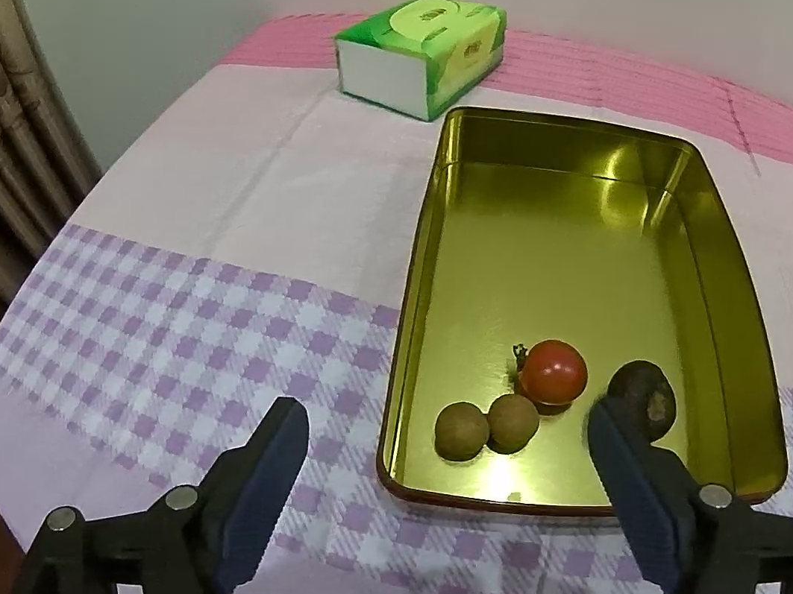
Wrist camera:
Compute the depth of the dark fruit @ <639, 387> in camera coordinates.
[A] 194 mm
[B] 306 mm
A
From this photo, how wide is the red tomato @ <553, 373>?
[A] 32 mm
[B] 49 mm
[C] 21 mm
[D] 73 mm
A
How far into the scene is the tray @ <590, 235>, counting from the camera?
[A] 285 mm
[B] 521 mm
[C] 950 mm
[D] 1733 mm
A
